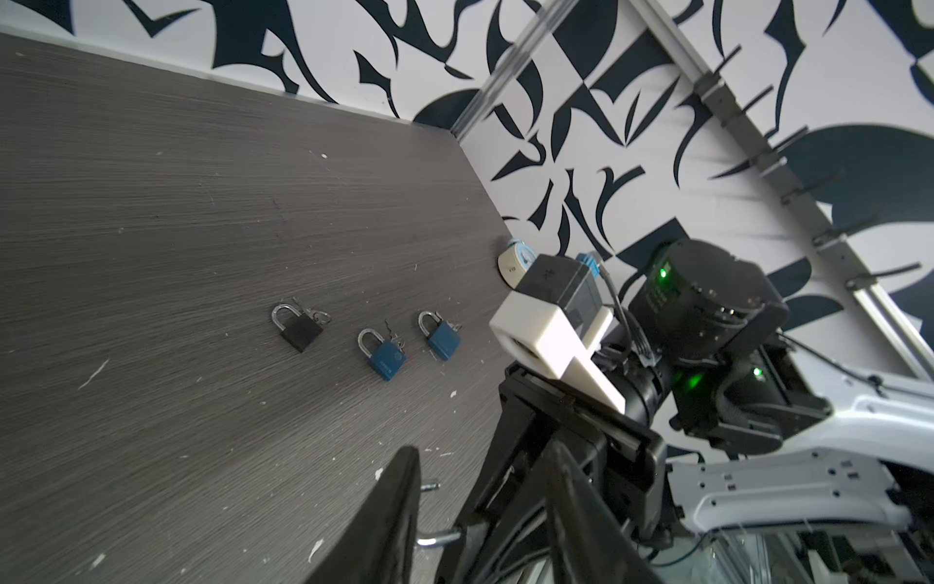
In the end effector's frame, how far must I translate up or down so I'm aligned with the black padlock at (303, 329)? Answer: Down 0.115 metres.
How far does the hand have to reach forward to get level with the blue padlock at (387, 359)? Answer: 0.253 metres.
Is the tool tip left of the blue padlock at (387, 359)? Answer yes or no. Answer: No.
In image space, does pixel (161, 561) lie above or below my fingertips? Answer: Below.
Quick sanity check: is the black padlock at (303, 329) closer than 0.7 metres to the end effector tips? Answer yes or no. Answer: Yes.
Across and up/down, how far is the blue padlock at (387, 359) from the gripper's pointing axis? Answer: Left 0.107 metres, then down 0.171 metres.
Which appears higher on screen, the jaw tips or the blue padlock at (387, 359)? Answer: The blue padlock at (387, 359).
